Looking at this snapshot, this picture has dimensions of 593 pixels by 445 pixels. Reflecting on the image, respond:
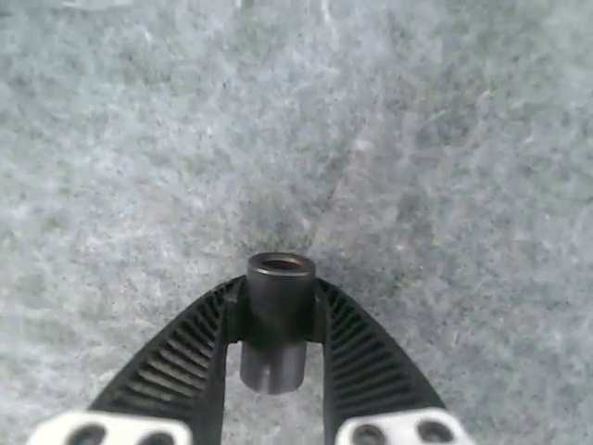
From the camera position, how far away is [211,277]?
122 mm

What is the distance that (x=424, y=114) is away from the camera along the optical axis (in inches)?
4.50

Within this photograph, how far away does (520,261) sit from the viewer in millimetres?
123

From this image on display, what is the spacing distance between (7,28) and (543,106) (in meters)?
0.145

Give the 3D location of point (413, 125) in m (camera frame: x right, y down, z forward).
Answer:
(0.030, -0.027, 0.115)

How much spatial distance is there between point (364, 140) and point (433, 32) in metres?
0.033

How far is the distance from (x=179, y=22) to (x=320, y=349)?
0.099 m

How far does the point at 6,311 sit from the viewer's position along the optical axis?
0.122 meters

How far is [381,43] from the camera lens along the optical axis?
0.111m

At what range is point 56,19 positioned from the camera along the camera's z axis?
0.109m

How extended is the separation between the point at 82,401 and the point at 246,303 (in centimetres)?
6.3

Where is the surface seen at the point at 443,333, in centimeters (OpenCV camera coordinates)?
(4.1, 3.3, 12.6)

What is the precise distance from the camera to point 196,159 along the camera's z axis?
0.116 metres

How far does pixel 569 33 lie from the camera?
112 mm

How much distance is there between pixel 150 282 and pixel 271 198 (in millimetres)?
43

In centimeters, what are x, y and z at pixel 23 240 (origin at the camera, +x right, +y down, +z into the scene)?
(-8.0, 0.5, 11.9)

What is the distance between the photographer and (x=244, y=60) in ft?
0.366

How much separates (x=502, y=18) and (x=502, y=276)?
71 mm
